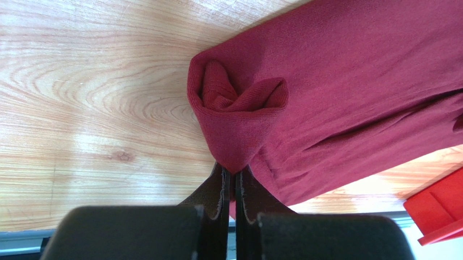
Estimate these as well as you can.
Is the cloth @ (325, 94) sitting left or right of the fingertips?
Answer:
Right
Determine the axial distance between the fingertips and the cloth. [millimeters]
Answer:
49 millimeters
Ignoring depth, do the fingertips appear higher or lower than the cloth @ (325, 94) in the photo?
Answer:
Lower
